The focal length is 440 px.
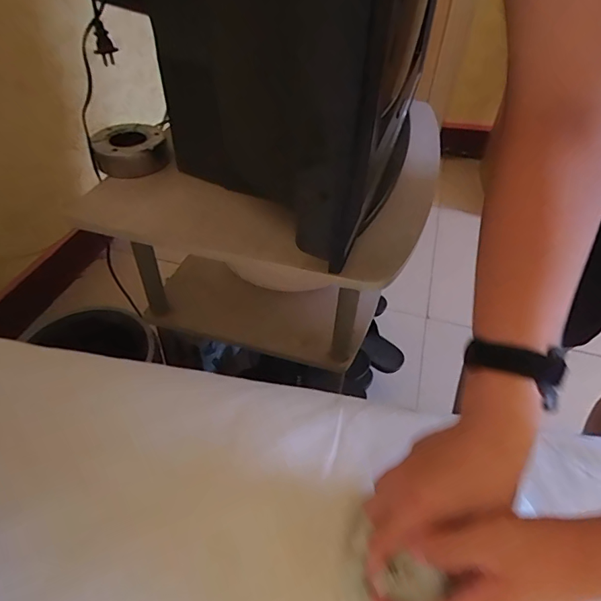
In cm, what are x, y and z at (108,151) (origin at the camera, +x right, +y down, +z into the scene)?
(-28.2, -21.9, 64.5)

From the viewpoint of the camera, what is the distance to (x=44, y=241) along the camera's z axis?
1.169 metres

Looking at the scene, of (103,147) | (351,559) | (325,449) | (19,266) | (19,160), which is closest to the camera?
(351,559)

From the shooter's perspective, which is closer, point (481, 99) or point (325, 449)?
point (325, 449)

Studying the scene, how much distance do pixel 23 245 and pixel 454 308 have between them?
1147mm

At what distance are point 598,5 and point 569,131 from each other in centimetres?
7.1

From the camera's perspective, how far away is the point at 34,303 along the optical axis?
1208mm

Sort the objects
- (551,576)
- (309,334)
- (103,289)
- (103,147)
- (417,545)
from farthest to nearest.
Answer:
(103,289) → (309,334) → (103,147) → (417,545) → (551,576)

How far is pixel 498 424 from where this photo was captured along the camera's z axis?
1.029 feet

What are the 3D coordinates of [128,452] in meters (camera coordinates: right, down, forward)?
(-0.184, 0.162, 0.469)

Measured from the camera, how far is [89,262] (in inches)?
49.06

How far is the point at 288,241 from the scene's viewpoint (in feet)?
1.818

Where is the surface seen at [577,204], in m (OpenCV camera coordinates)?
(0.196, -0.068, 0.311)

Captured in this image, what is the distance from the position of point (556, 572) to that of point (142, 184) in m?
0.645

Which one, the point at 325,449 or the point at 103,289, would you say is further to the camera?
the point at 103,289

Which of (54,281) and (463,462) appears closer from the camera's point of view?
(463,462)

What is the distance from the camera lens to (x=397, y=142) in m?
0.708

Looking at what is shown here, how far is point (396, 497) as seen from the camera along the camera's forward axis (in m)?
0.345

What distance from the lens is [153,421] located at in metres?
0.496

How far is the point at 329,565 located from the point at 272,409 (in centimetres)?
17.6

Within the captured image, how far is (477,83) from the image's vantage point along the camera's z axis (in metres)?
1.700

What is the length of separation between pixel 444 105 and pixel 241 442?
1641mm

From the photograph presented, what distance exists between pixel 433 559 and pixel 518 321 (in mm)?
181
